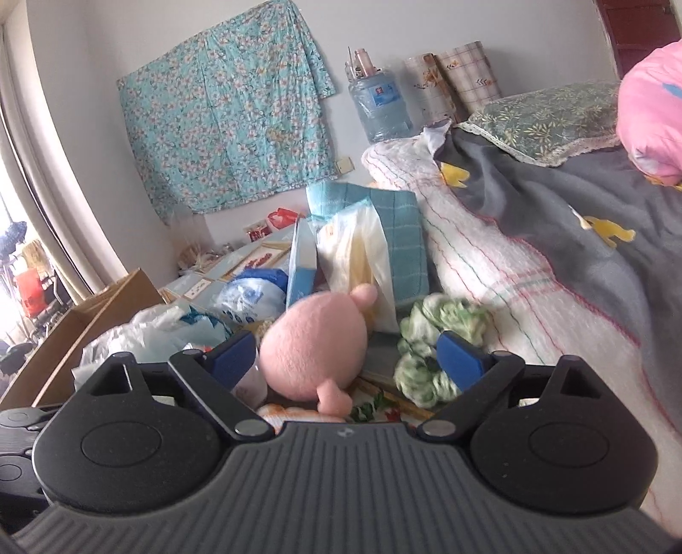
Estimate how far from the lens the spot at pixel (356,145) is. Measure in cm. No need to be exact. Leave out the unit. 211
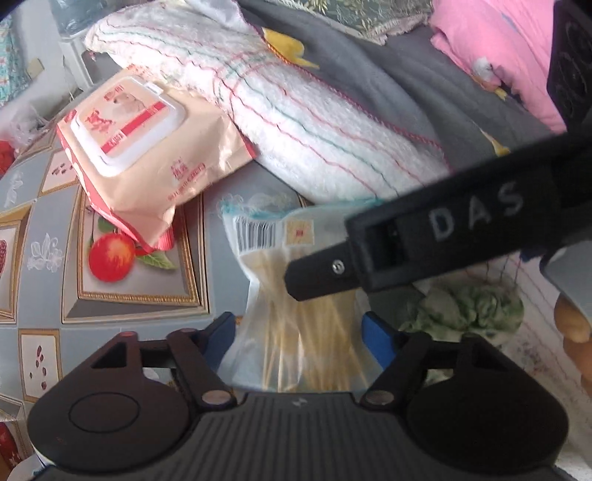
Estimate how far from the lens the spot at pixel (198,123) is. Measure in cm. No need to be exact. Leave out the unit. 17
